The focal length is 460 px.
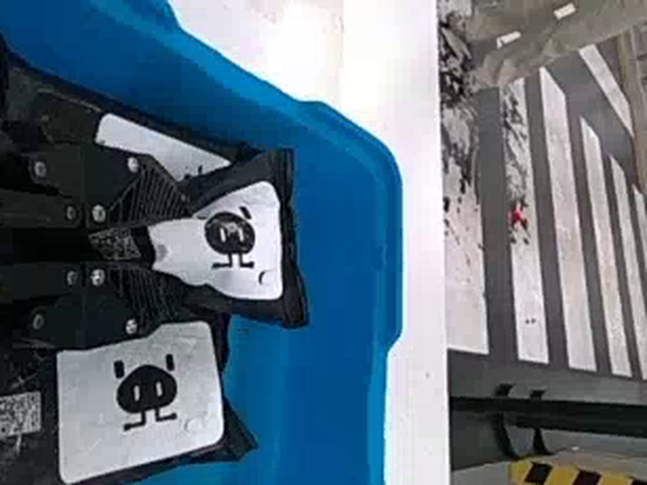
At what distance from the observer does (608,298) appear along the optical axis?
354.2cm

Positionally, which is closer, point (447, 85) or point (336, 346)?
point (336, 346)

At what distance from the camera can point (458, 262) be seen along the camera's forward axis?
6.562 ft

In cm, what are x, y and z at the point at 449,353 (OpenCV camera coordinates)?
(50.7, 44.4, 182.1)

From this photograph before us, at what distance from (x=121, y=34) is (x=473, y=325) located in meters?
1.996

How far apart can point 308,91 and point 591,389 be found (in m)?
3.283

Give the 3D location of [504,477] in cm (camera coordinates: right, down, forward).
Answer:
(78.4, 101.7, 194.9)

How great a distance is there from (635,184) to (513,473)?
178.77 inches

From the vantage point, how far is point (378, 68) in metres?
0.436

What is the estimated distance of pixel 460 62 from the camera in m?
2.417

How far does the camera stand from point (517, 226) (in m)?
2.544

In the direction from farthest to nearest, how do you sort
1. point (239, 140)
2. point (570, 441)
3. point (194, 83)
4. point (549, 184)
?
point (549, 184)
point (570, 441)
point (239, 140)
point (194, 83)

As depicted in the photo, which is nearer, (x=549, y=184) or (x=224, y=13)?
(x=224, y=13)

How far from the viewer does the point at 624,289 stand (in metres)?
3.968

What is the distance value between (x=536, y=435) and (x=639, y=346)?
252.2 centimetres

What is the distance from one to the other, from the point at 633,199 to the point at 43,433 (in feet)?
19.420

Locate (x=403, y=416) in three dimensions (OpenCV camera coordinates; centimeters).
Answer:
(6.5, 14.1, 36.8)

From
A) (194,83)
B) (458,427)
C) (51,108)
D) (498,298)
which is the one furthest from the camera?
(498,298)

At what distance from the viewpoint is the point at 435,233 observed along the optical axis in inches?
17.89

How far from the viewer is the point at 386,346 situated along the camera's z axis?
0.854ft

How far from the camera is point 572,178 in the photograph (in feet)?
11.351

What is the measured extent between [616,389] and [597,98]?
114.35 inches

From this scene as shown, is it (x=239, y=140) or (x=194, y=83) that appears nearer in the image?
(x=194, y=83)
